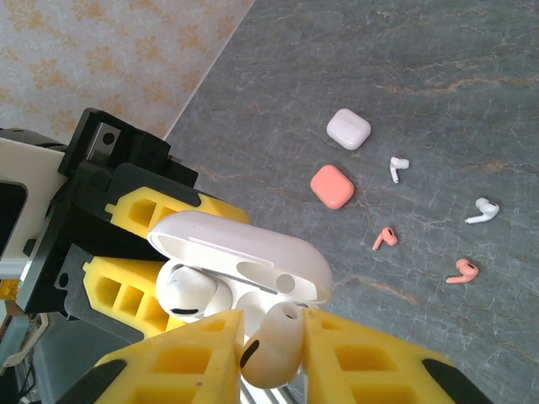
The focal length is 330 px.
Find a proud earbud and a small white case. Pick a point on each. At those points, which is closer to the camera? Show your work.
Proud earbud: pixel (489, 208), depth ≈ 33.3 cm
Small white case: pixel (349, 130), depth ≈ 43.9 cm
Compare the depths: 33.3 < 43.9
Closer: proud earbud
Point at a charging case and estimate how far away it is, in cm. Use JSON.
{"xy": [268, 268], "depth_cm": 10.2}
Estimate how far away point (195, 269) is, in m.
0.113
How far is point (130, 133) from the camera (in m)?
0.171
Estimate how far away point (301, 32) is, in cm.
56.5
